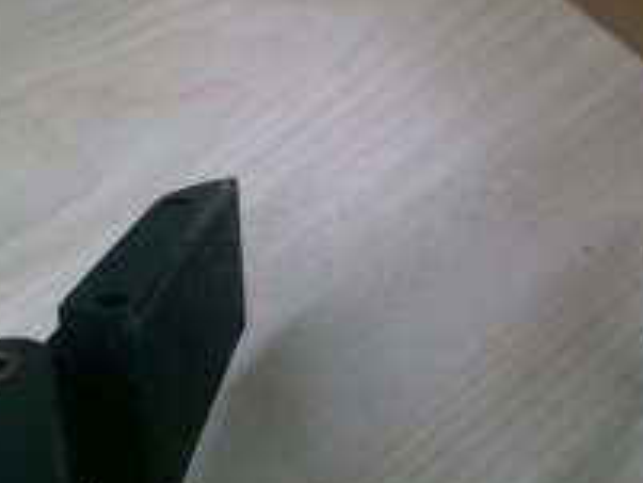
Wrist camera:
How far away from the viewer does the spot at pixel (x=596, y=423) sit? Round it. ~0.11 m
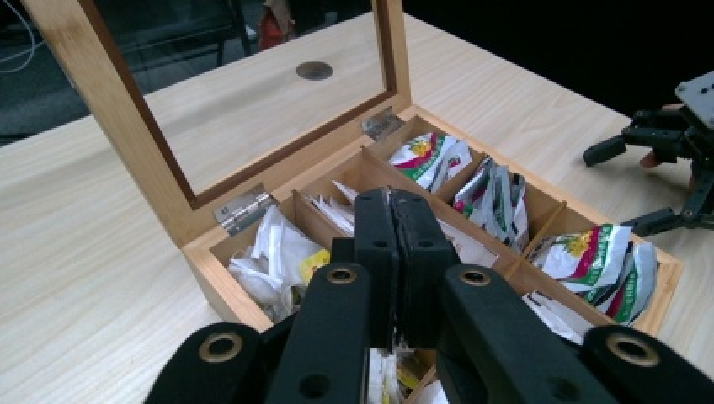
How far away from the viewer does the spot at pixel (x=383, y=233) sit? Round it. ~0.09 m
